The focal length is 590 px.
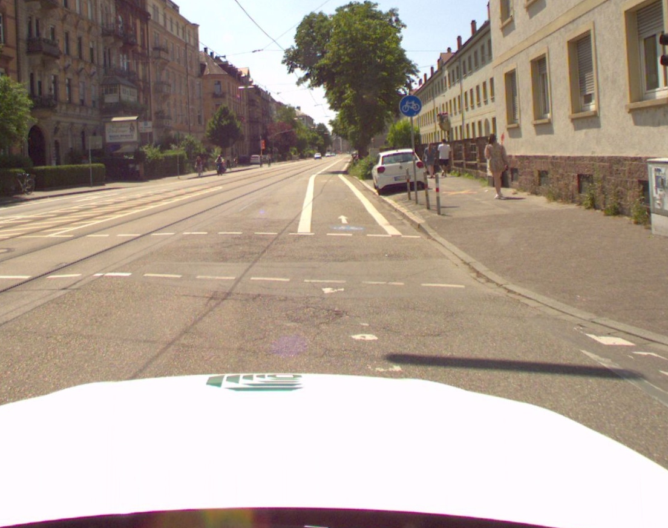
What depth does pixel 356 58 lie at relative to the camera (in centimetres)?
3538

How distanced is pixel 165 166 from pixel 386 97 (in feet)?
67.2

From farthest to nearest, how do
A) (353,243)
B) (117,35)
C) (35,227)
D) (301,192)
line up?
(117,35)
(301,192)
(35,227)
(353,243)

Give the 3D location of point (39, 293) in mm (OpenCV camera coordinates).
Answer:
(-3559, 363, 6758)

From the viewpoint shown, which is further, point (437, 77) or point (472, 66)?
point (437, 77)

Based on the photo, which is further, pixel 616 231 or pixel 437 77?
pixel 437 77

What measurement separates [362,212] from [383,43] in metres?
23.6

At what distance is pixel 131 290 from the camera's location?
6846 mm

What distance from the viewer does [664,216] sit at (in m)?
9.12

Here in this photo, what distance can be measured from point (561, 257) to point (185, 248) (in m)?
5.62

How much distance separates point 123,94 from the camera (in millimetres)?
46699

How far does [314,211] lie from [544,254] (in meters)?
7.63

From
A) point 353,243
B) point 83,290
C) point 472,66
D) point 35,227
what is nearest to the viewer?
point 83,290

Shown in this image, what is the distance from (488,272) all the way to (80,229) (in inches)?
362

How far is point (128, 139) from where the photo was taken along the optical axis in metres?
41.0

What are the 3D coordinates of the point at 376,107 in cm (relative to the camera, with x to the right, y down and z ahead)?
(238, -954, 3586)

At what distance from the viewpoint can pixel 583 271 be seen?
7.77 meters

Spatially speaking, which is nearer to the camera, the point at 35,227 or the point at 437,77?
the point at 35,227

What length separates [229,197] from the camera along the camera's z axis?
20.9 m

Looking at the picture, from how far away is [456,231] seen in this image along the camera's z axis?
11476 mm

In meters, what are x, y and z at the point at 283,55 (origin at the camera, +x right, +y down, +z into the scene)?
(-4.13, -16.03, 43.84)

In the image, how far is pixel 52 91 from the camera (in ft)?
126

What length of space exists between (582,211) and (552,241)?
296 cm
